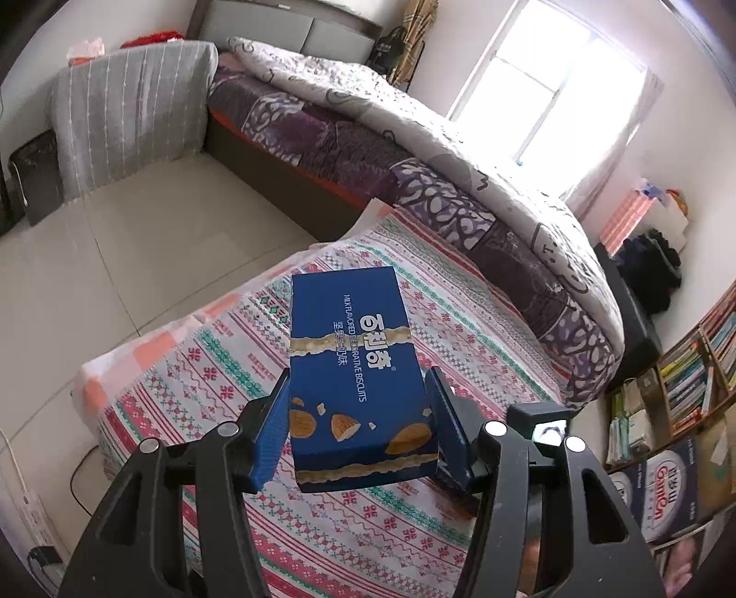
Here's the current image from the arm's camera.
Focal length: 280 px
Q: is the spot at [329, 224] more distant from the lens than the spot at [350, 475]
A: Yes
B: No
A: A
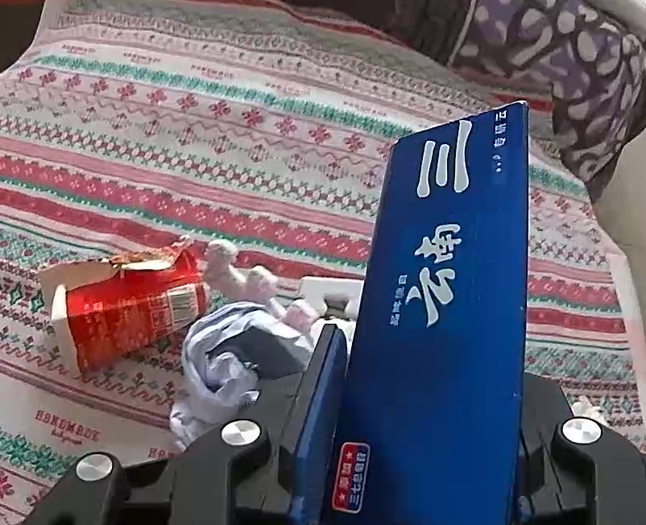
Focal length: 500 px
Q: is the spot at [18, 25] more distant from the lens than the spot at [542, 443]
A: Yes
B: No
A: A
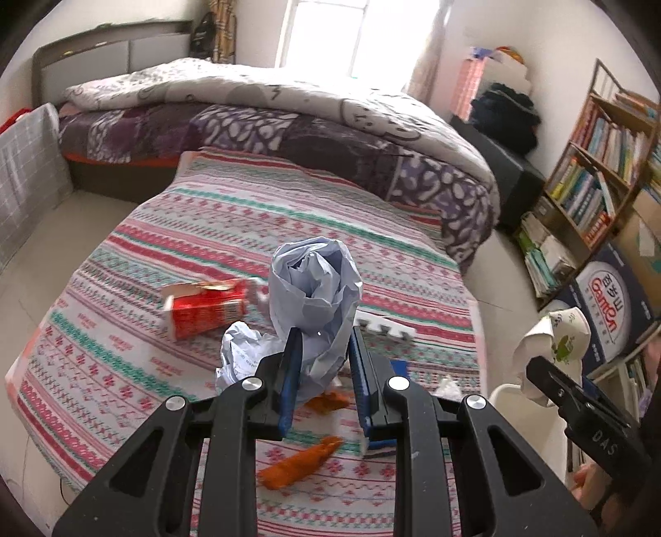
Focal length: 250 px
Q: is the spot at [501, 327] more distant from the lens than the spot at [260, 237]
A: No
B: Yes
A: B
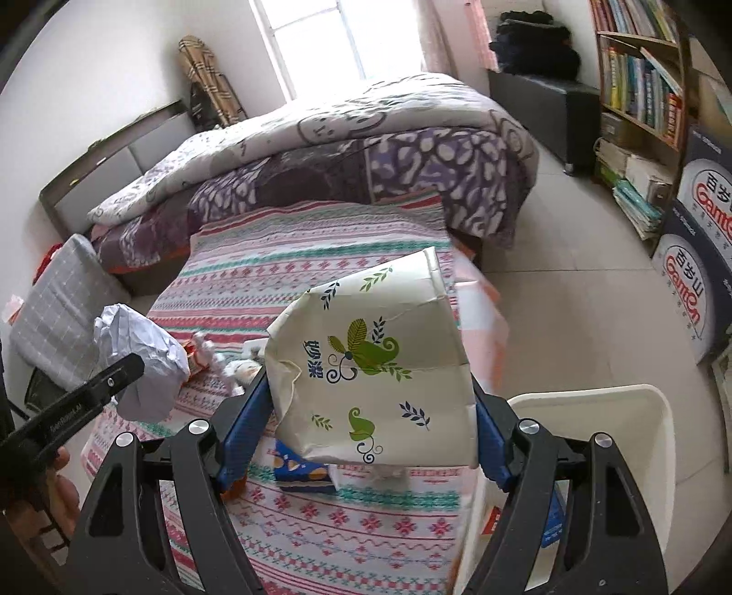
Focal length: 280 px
Q: is the spot at [404, 514] more distant from the lens than the spot at [325, 379]
A: Yes
B: No
A: A
